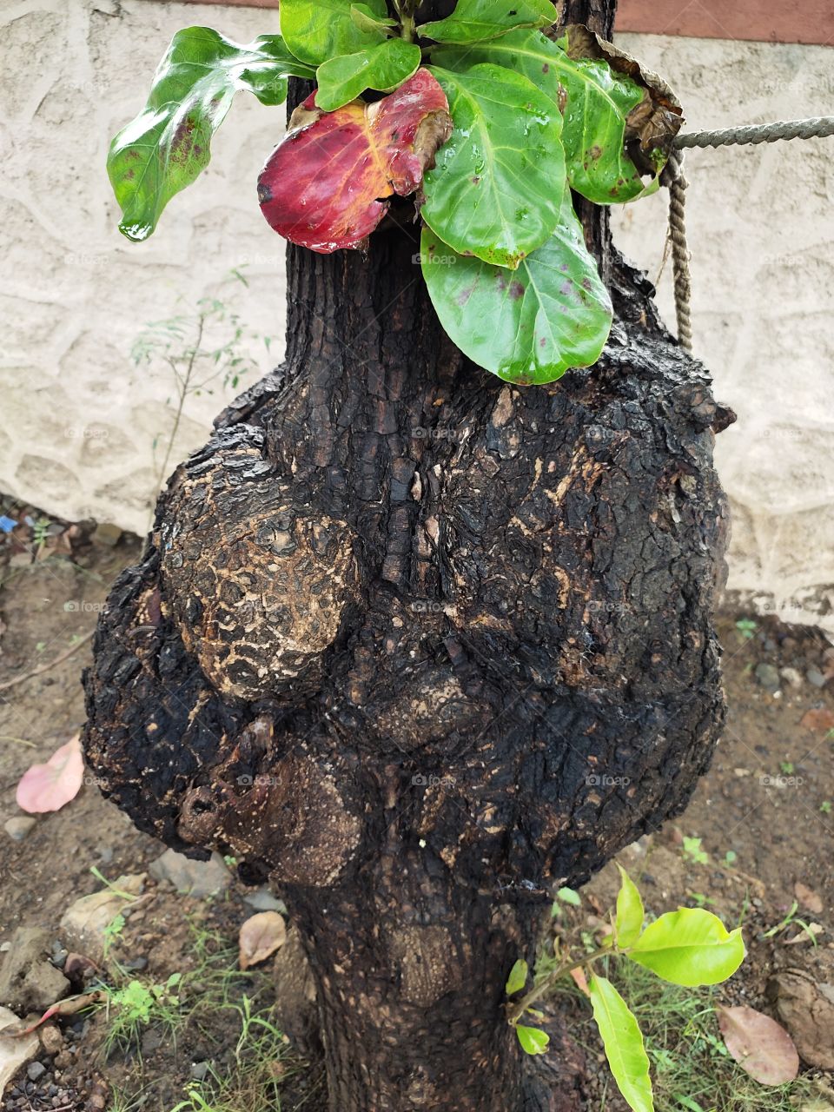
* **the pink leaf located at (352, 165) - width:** 10 centimeters
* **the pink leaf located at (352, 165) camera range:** 90 centimeters
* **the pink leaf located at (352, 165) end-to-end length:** 16 centimeters
